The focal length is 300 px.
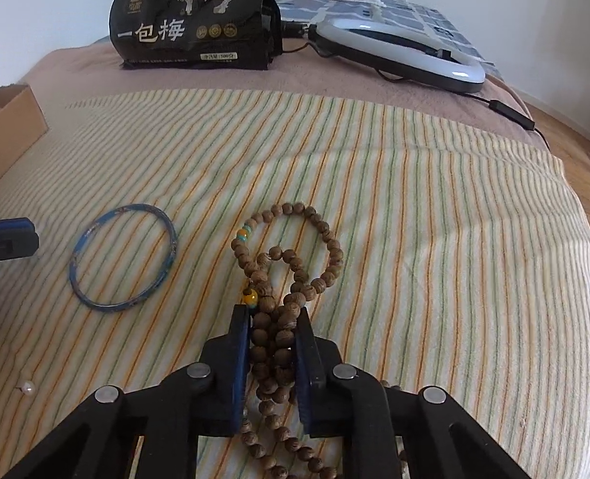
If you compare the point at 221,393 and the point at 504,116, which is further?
the point at 504,116

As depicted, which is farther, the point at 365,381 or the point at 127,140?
the point at 127,140

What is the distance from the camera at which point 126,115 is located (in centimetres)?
23.6

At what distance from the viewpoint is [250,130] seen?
215mm

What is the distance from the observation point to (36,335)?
114mm

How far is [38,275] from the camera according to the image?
0.14m

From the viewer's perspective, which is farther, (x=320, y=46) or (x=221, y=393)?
(x=320, y=46)

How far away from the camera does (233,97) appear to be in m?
0.25

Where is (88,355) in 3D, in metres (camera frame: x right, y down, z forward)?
(-0.101, 0.059, 0.114)

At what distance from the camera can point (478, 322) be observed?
13.2cm

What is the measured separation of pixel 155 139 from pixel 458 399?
26.4 centimetres

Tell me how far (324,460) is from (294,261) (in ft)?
0.30

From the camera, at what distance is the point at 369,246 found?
0.512ft

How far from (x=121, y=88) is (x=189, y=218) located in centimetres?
25.8

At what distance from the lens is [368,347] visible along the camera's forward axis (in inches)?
4.96

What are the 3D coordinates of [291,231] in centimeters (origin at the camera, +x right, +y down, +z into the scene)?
(-0.2, -0.4, 16.1)

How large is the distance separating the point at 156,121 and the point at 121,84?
147 millimetres
